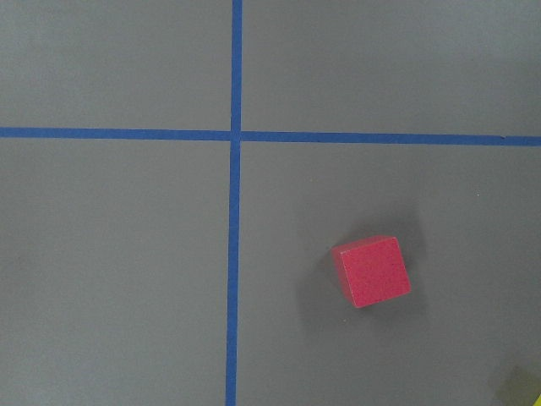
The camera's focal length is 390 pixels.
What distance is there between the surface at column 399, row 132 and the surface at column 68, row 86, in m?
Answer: About 0.332 m.
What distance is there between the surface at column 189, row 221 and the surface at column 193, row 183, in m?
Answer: About 0.038 m.
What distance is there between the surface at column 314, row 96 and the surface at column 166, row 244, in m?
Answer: About 0.206 m.
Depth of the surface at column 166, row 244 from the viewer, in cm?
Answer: About 38.3 cm.
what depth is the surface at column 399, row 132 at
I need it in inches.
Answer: About 15.4 in.
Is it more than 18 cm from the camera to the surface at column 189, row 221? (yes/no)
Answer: Yes.
